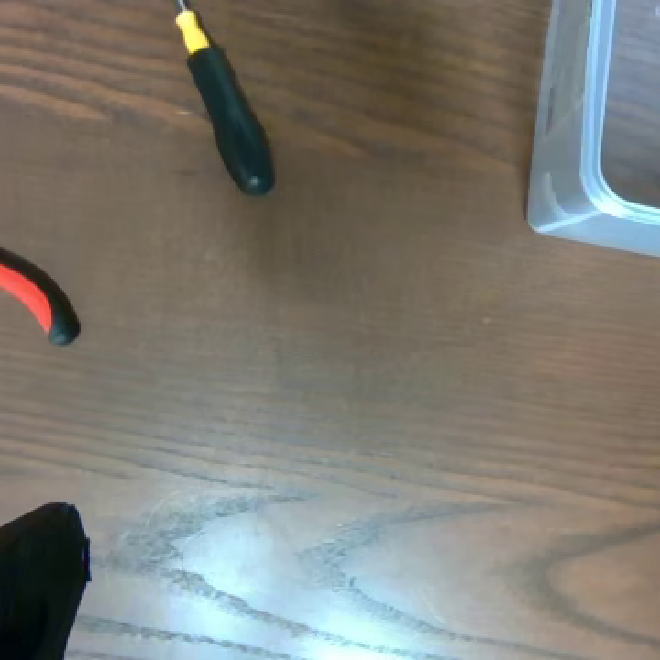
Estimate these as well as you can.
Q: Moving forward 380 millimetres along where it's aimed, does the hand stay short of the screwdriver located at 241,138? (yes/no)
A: no
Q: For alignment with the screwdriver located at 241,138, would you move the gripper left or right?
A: left
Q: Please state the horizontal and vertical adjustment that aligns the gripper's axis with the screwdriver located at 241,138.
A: 69 millimetres to the left, then 28 millimetres up
